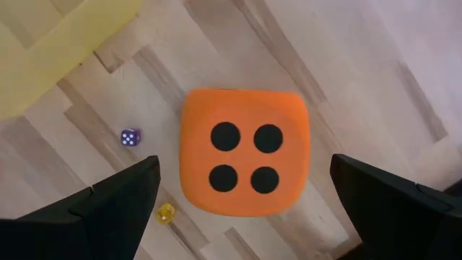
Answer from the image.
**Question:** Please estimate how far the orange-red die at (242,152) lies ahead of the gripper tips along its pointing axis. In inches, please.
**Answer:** It's 1.2 in.

